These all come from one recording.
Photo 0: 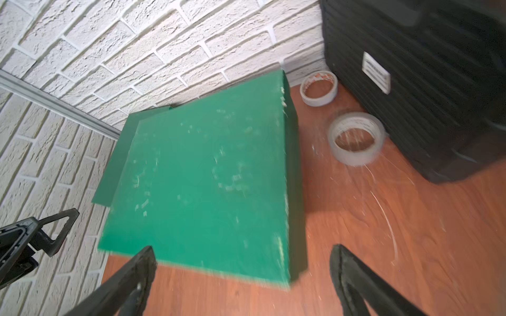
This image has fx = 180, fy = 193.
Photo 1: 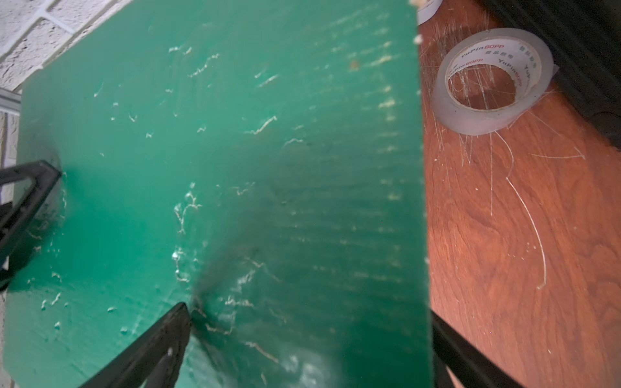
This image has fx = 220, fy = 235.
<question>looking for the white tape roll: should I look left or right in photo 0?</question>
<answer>Right</answer>
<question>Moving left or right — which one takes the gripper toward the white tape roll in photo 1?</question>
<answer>Right</answer>
